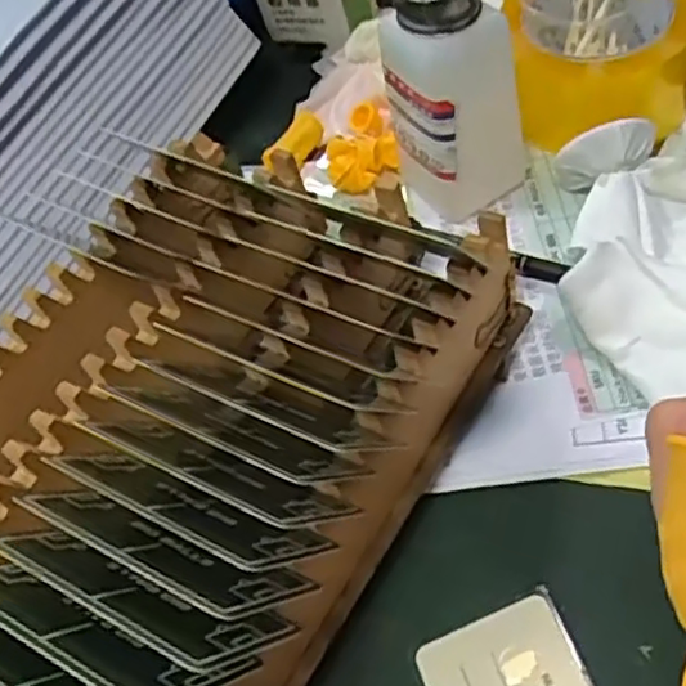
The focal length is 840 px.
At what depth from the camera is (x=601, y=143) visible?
39.4 cm

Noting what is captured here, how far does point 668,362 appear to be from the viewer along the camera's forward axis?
0.356 meters

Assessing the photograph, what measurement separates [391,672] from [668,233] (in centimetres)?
23.9

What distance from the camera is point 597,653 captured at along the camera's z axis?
30.2cm

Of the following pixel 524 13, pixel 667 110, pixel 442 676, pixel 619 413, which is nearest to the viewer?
pixel 442 676

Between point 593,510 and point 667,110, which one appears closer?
point 593,510

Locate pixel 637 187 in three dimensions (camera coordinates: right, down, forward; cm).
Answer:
(14.6, -7.7, 40.2)

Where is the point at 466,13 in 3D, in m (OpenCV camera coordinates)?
(0.054, -0.144, 0.362)

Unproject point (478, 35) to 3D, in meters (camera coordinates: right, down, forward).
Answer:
(0.061, -0.139, 0.374)

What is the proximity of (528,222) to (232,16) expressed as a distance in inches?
8.47

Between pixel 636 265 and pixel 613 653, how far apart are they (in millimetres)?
165

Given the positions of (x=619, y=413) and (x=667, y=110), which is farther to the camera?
(x=667, y=110)

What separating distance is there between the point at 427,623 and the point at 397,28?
256mm

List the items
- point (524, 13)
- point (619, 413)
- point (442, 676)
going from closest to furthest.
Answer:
point (442, 676) → point (619, 413) → point (524, 13)

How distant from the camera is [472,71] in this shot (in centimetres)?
39.0

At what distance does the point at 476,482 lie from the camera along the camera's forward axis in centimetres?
35.2

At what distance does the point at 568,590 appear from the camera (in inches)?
12.48

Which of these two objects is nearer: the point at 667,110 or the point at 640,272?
the point at 640,272

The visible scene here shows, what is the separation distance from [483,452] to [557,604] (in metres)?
0.070

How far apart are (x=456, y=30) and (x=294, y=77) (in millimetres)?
192

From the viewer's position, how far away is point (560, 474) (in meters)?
0.345

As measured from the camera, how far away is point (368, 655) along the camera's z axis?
0.325 meters

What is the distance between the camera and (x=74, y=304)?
14.67 inches
